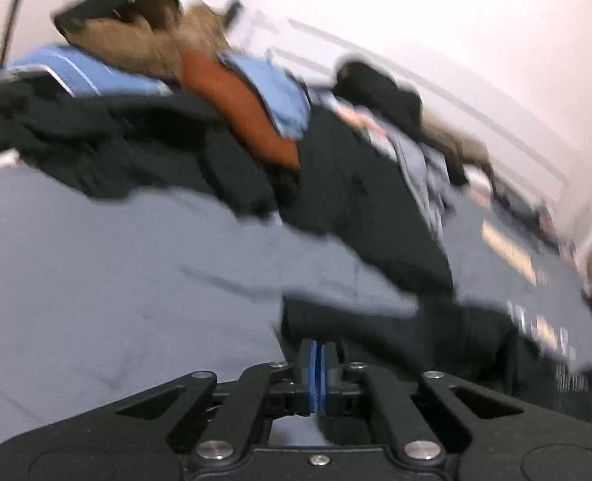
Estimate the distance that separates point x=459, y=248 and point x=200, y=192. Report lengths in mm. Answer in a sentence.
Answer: Measured point to point, point x=459, y=248 and point x=200, y=192 are 501 millimeters apart.
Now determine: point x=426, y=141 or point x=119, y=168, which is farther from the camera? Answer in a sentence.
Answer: Of point x=426, y=141 and point x=119, y=168, the one with the larger depth is point x=426, y=141.
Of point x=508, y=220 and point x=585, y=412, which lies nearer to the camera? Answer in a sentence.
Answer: Looking at point x=508, y=220 and point x=585, y=412, what sits nearer the lens is point x=585, y=412.
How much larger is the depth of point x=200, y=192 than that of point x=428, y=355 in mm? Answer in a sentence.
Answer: Point x=200, y=192 sits deeper in the scene than point x=428, y=355, by 140 millimeters.
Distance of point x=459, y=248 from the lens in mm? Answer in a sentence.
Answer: The distance from the camera to point x=459, y=248 comes out to 643 millimeters.
